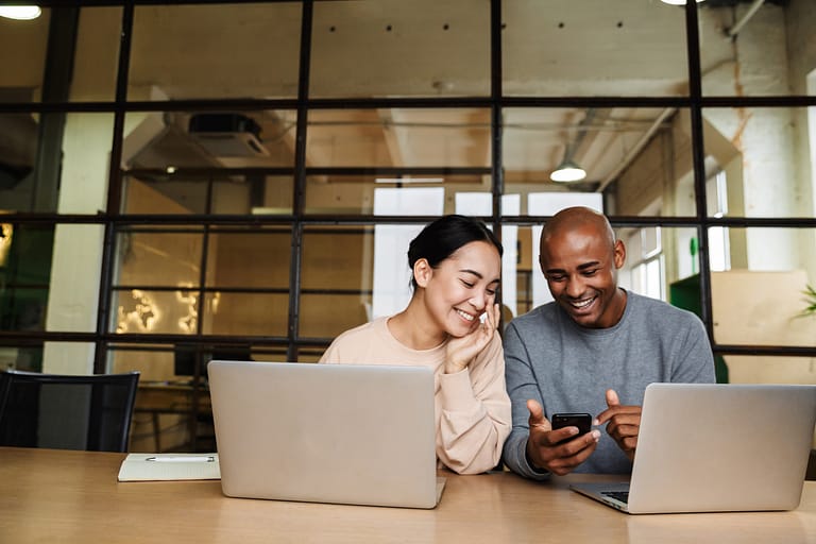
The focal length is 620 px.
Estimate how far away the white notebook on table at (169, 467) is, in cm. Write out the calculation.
Edge pixels: (119, 468), (219, 467)
Physical span ≈ 21.1 cm
Span in pixels = √((219 - 119)² + (468 - 467)²) = 100 px
Distance from the camera = focal length × physical span / span in pixels = 620 × 21.1 / 100 = 130.8 cm
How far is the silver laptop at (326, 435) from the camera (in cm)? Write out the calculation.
Edge pixels: (214, 431), (434, 438)
Physical span ≈ 35.2 cm
Span in pixels = √((434 - 214)² + (438 - 431)²) = 220 px
Distance from the camera = focal length × physical span / span in pixels = 620 × 35.2 / 220 = 99.2 cm
